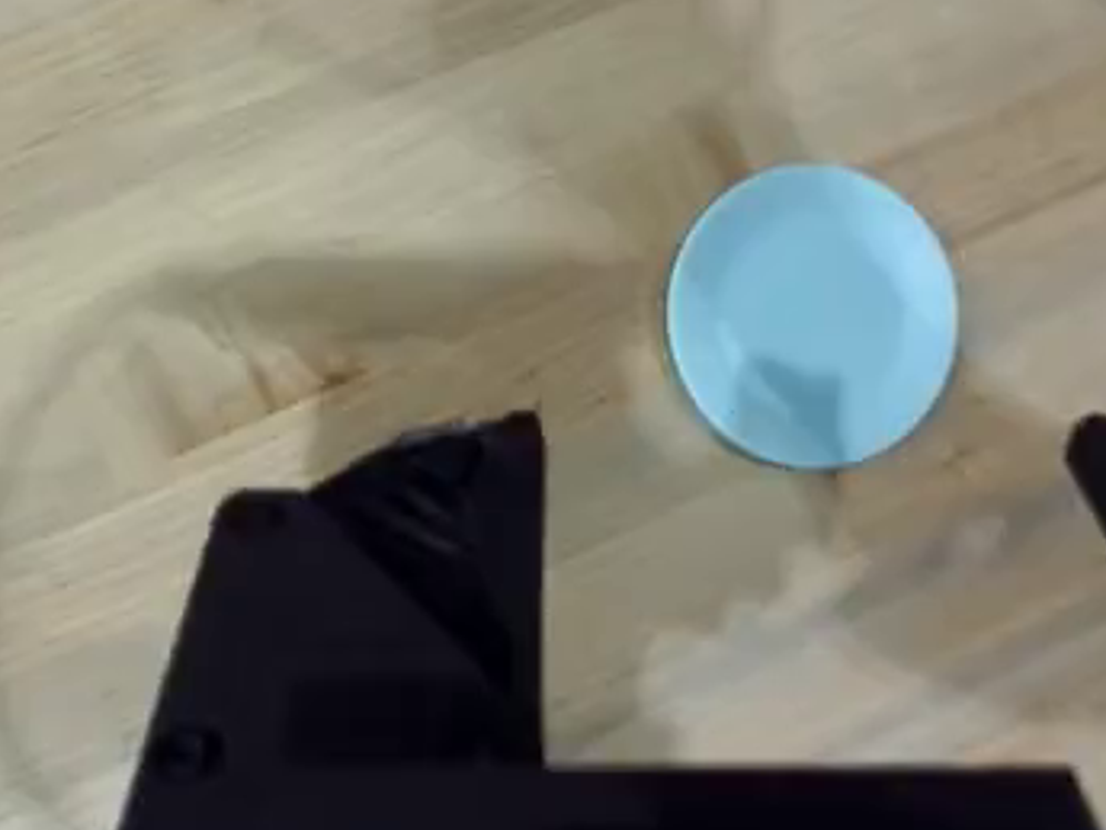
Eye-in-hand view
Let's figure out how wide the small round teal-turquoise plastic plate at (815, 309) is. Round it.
Approx. 11 centimetres.
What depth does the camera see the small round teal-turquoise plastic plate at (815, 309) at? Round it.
Approx. 44 centimetres.
